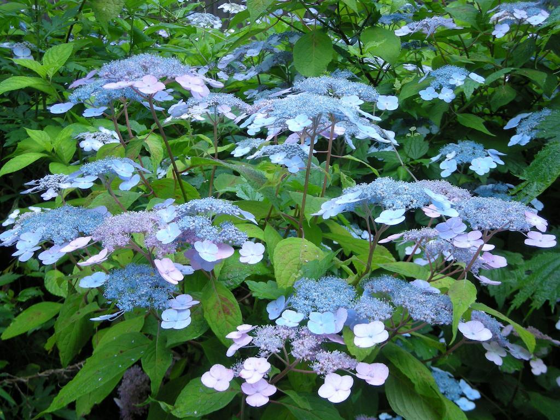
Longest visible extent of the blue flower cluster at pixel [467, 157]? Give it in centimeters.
roughly 9.0 cm
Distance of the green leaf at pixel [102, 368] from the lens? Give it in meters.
roughly 0.671 m
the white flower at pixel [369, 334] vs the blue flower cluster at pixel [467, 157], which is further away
the blue flower cluster
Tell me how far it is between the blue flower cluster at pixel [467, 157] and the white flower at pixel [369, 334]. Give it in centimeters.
roughly 40.1 cm
